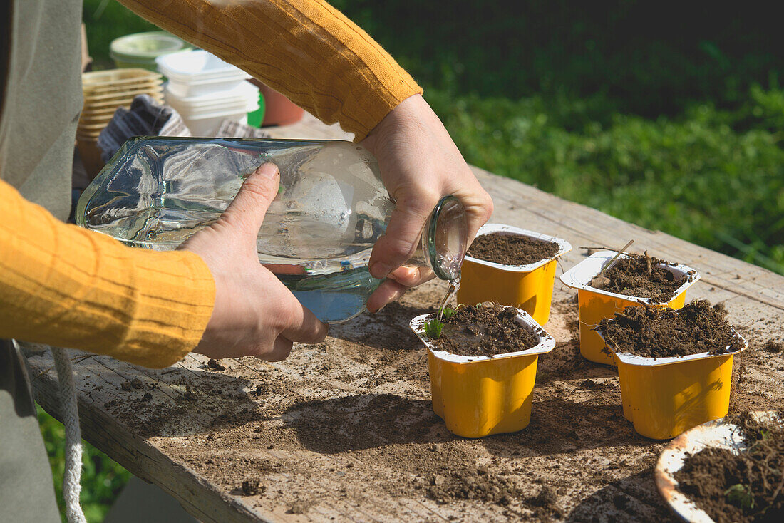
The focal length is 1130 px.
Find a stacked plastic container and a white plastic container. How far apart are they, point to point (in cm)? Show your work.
Stacked plastic container: at (207, 90), depth ≈ 101.5 cm
White plastic container: at (214, 99), depth ≈ 101.3 cm
Difference in the image plane ≈ 1.1 cm
Depth difference = 101.5 - 101.3 = 0.2 cm
Total distance = sqrt(difference in the image plane^2 + depth difference^2) = sqrt(1.1^2 + 0.2^2) = 1.1 cm
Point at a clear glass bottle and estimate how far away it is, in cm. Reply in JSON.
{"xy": [292, 224], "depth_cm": 71.5}
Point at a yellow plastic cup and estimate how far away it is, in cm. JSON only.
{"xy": [674, 390], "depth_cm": 64.7}
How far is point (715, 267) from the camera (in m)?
0.856
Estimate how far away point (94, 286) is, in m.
0.537
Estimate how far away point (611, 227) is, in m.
0.919
